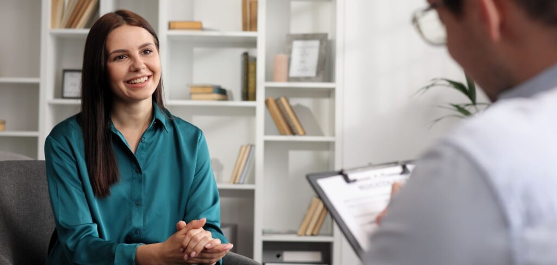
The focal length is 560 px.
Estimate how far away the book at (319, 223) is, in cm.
341.8
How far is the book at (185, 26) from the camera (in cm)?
343.0
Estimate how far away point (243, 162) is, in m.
3.434
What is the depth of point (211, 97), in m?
3.436
